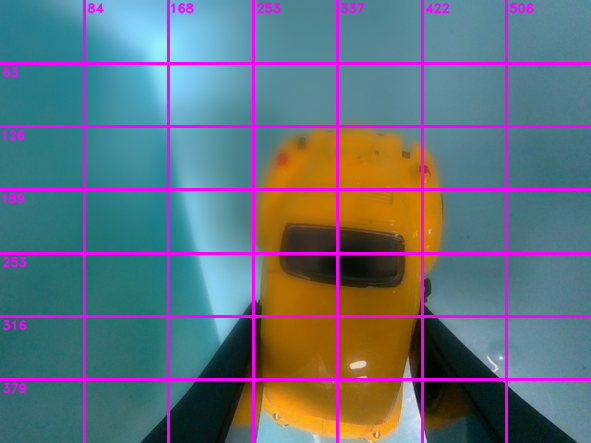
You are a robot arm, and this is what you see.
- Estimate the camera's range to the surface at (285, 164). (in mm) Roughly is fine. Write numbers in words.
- ninety millimetres
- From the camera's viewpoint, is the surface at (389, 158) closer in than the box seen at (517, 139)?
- yes
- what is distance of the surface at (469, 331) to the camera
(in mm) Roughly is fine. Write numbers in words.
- one hundred thirty millimetres
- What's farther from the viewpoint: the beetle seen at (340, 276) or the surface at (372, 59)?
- the surface at (372, 59)
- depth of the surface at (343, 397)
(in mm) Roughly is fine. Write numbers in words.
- eighty-two millimetres
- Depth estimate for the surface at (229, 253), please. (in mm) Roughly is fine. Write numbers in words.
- one hundred fifty-three millimetres
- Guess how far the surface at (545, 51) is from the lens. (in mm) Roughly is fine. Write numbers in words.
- one hundred eighteen millimetres
